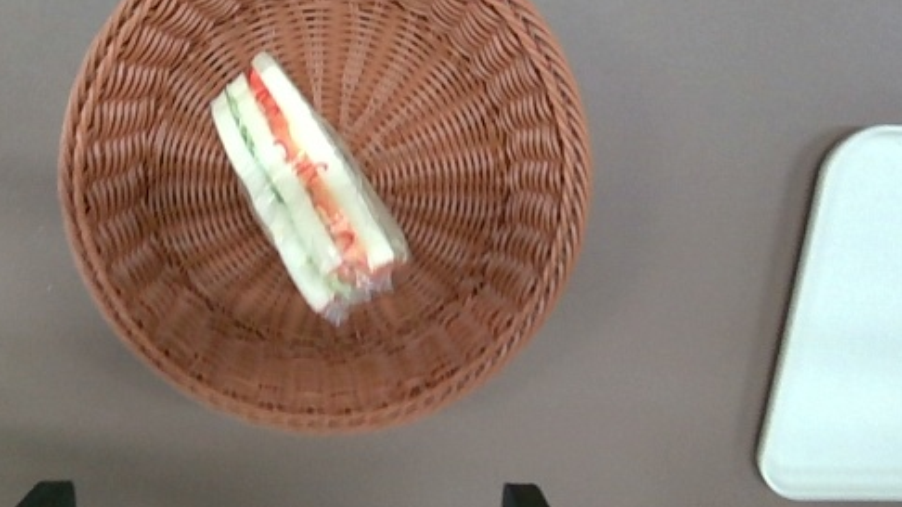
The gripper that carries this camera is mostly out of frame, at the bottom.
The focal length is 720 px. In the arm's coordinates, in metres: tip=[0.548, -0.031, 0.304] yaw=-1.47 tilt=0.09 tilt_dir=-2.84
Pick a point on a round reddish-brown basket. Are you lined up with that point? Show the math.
Round reddish-brown basket: at (414, 47)
Where the gripper would land: (312, 279)
Offset right in the picture ≈ 0.059 m
Offset up in the picture ≈ 0.107 m
Picture right, in the arm's axes = (cos(yaw), sin(yaw)) = (cos(-1.47), sin(-1.47)) = (0.101, -0.995)
Picture up, in the arm's axes = (-sin(yaw), cos(yaw)) = (0.995, 0.101)
Move = offset right × picture right + offset up × picture up = 0.059 × (0.101, -0.995) + 0.107 × (0.995, 0.101) = (0.112, -0.048) m
Goal = tip + move = (0.548, -0.031) + (0.112, -0.048) = (0.660, -0.079) m
Length of the move = √(0.112² + (-0.048)²) = 0.122 m
Lined up (within 0.02 m)? 0.122 ≥ 0.02, so no
